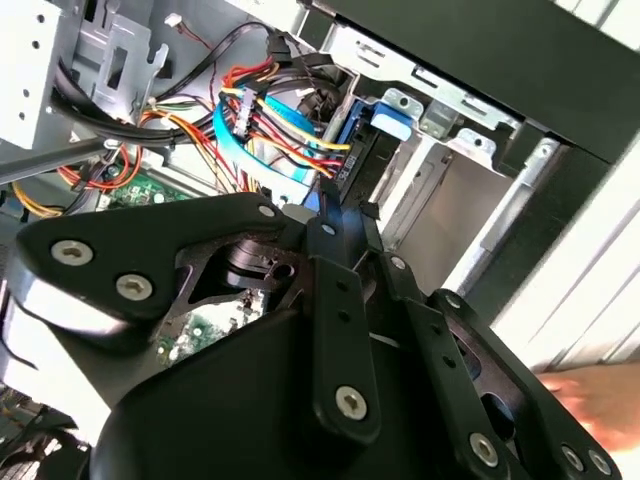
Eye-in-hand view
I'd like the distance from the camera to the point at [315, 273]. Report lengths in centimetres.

Approx. 9.3 centimetres.

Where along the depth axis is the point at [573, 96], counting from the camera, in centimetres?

Approx. 14.6 centimetres.

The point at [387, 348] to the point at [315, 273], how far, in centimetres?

Approx. 2.4 centimetres.

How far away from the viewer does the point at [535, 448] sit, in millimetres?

Approx. 82 millimetres.

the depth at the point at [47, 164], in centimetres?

Approx. 23.8 centimetres.

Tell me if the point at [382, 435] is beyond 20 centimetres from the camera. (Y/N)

N.

